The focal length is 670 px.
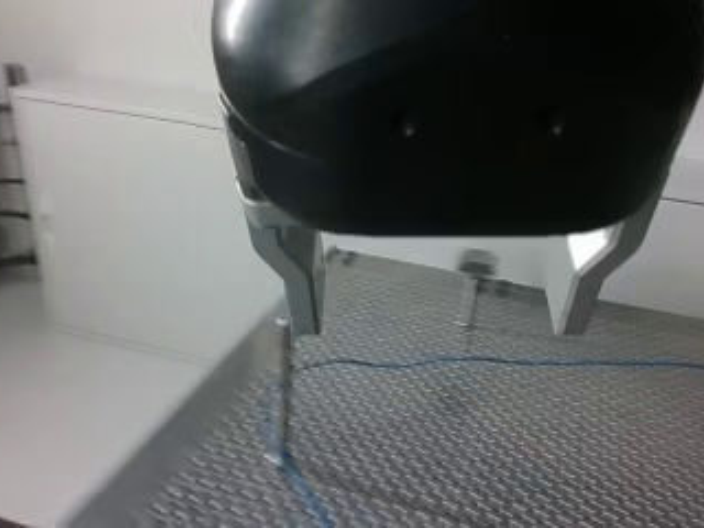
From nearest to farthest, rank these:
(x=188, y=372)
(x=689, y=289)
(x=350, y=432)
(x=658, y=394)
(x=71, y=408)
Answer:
(x=350, y=432), (x=658, y=394), (x=689, y=289), (x=71, y=408), (x=188, y=372)

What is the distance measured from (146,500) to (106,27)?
156.2cm

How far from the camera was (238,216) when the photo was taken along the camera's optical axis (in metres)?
1.656

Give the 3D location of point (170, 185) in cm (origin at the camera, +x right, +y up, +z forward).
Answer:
(-44.6, 19.2, 168.3)

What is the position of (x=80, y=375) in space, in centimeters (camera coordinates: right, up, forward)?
(-72.3, -29.7, 182.3)

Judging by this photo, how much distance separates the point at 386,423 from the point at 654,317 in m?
0.468

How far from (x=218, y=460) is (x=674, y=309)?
112.8cm

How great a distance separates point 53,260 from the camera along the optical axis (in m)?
1.911

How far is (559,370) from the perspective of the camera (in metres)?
0.791

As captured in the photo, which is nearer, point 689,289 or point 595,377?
point 595,377

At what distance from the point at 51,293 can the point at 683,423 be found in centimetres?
175.0

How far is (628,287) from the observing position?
1413 millimetres

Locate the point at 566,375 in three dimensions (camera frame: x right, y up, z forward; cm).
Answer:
(25.6, -13.2, 78.2)

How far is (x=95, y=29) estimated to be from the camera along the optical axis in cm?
183.5

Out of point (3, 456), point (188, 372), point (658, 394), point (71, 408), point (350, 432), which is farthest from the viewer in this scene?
point (188, 372)

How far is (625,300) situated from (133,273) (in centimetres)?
125.5

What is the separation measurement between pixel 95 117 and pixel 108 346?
656mm

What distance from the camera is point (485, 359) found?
2.631 feet

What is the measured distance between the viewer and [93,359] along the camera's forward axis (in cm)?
188.8

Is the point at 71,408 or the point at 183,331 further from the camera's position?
the point at 183,331

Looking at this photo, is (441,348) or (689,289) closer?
(441,348)

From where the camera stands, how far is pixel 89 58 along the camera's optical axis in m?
1.879

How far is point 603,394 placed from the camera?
2.457ft
